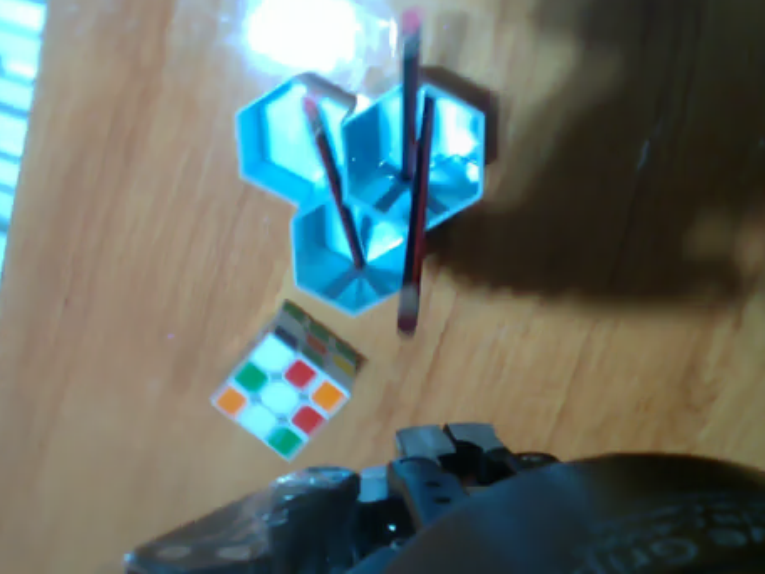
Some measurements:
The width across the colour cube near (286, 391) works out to 6 cm.
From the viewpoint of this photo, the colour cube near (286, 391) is 41 cm away.
